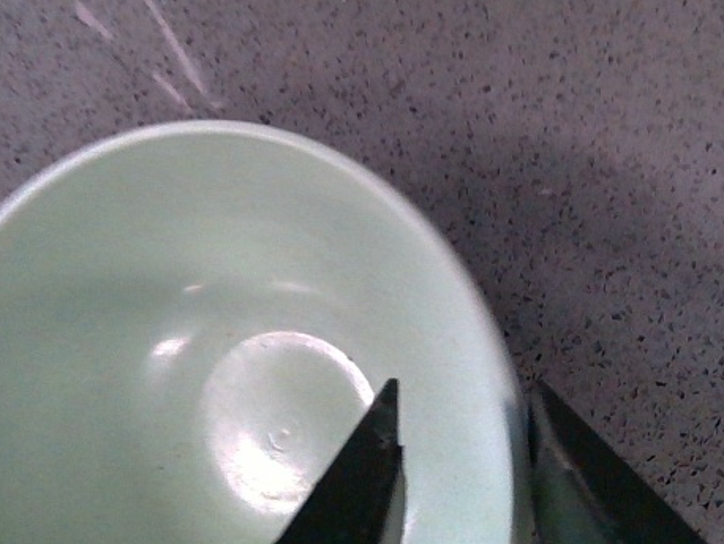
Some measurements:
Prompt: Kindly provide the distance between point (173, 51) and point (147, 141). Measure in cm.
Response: approx. 12.0 centimeters

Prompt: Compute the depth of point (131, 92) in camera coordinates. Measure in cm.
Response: approx. 22.0 centimeters

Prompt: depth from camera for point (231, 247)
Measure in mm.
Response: approx. 153 millimeters

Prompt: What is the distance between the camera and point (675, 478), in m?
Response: approx. 0.162 meters

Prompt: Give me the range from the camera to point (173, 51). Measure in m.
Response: approx. 0.221 meters

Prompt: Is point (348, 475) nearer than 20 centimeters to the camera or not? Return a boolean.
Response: true

